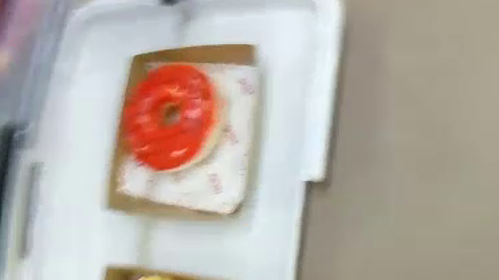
1. Could a parallel gripper set to 70 millimetres close around the red-glazed donut? Answer yes or no.
No.
